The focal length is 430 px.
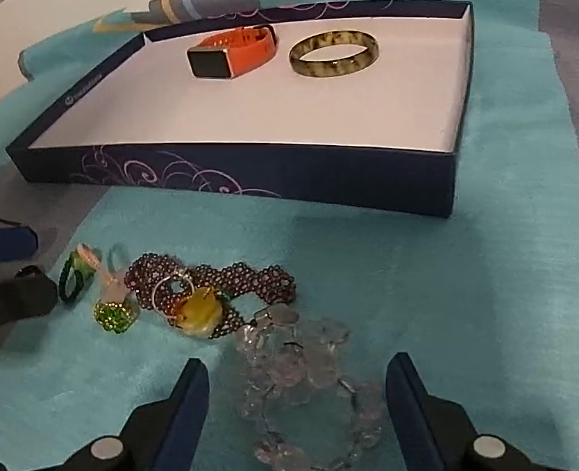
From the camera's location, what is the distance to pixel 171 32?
0.36 metres

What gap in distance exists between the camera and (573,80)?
20.9cm

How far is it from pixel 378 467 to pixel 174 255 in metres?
0.12

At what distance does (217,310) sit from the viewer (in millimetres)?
145

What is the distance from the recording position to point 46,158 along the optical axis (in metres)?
0.24

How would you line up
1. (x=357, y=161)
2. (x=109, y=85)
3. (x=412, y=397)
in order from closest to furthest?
1. (x=412, y=397)
2. (x=357, y=161)
3. (x=109, y=85)

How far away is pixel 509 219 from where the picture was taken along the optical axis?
15.4 cm

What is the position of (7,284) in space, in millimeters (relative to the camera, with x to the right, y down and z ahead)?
(-112, 18, 142)

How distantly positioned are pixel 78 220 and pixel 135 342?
0.343 ft

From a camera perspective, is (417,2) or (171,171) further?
(417,2)

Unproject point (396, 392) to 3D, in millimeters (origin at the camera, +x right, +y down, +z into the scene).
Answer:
(28, 41, 103)

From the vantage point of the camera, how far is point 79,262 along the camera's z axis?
185 millimetres

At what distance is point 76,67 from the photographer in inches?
19.03

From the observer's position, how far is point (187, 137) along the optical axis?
250 millimetres

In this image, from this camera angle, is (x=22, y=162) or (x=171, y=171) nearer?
(x=171, y=171)

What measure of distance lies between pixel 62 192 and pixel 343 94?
190mm

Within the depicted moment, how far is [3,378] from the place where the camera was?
158 millimetres

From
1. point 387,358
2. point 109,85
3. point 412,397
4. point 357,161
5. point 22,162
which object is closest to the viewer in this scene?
point 412,397

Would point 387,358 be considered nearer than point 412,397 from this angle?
No

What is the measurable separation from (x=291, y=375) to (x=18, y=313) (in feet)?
0.37

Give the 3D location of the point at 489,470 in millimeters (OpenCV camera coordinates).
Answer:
(37, 43, 63)

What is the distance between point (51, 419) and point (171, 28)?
34.3cm

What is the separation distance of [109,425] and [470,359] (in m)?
0.13
